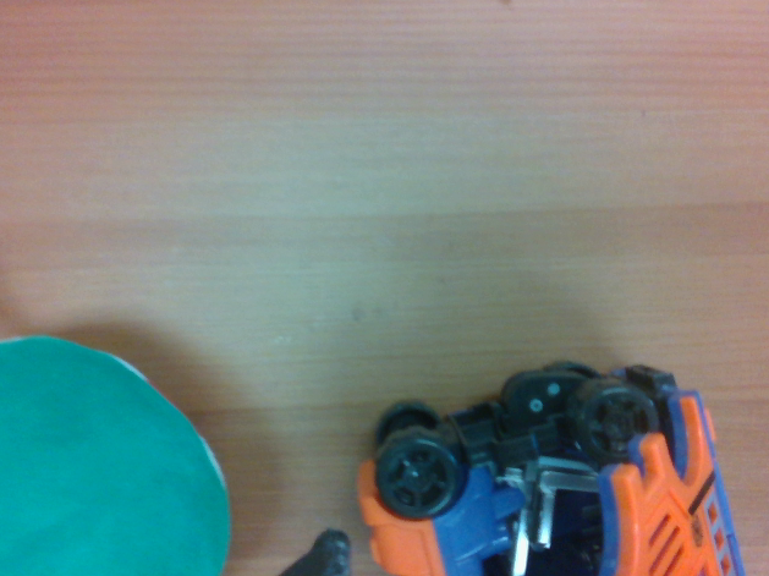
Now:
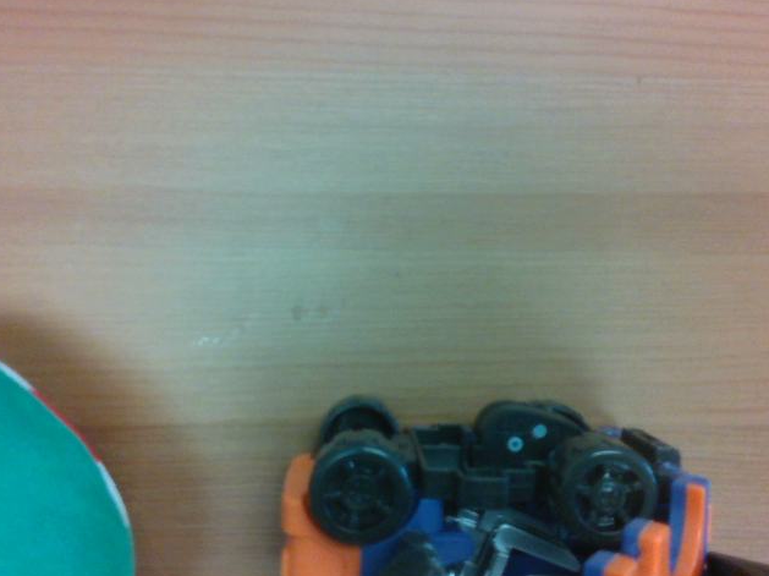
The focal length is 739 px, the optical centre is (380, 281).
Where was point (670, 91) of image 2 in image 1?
[671, 119]
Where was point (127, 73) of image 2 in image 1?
[215, 121]
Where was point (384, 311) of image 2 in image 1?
[429, 311]
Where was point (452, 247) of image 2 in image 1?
[486, 256]
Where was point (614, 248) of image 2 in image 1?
[626, 255]
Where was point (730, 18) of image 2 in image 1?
[722, 56]
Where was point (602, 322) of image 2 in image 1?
[617, 318]
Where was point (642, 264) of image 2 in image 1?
[651, 268]
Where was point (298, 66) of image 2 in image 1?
[354, 109]
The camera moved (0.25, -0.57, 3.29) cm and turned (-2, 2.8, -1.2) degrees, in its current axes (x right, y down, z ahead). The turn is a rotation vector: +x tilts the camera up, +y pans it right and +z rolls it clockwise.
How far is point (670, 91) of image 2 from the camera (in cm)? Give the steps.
Match in image 1: (671, 119)
Lens distortion: small
Corrected for the turn = (671, 119) rotated by (2, -2.8, 1.2) degrees = (636, 101)
Disparity in x = 636 − 670 = -34 px
Pixels from centre = 636 − 380 = 256 px
Depth = (focal length × move right − pixels from centre × move ahead) / disparity = (739 × 0.25 − 256 × 3.29) / (-34) = (184.75 − 842.24) / (-34) = -657.49 / (-34) = 19.3 cm
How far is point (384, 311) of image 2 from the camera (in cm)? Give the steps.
Match in image 1: (429, 311)
Lens distortion: small
Corrected for the turn = (429, 311) rotated by (2, -2.8, 1.2) degrees = (392, 286)
Disparity in y = 286 − 311 = -25 px
Pixels from centre = 286 − 281 = 5 px
Depth = (focal length × move down − pixels from centre × move ahead) / disparity = (739 × (-0.57) − 5 × 3.29) / (-25) = (-421.23 − 16.45) / (-25) = -437.68 / (-25) = 17.5 cm
